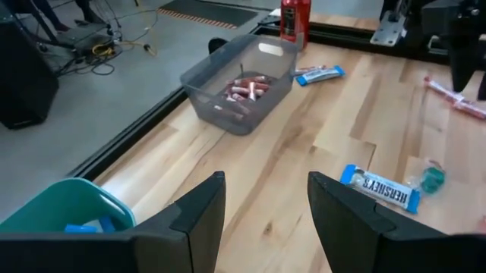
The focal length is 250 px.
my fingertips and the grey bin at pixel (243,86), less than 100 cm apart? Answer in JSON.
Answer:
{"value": true}
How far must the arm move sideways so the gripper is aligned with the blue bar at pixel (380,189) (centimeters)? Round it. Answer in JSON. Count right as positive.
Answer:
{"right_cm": 16}
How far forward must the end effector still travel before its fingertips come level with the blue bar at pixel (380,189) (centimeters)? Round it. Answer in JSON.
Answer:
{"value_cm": 18}
